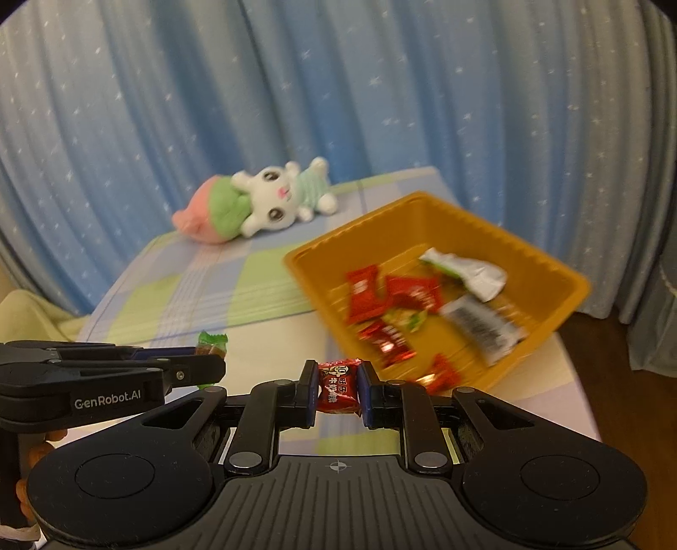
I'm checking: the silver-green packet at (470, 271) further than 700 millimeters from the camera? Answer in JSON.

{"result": false}

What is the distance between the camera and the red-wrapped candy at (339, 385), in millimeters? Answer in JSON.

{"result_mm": 124}

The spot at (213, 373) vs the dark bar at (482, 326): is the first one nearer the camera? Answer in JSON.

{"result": true}

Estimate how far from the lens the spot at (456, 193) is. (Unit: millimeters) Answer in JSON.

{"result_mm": 823}

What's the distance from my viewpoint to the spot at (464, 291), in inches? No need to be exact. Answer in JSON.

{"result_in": 13}

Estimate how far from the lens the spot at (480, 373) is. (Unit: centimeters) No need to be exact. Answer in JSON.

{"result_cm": 26}

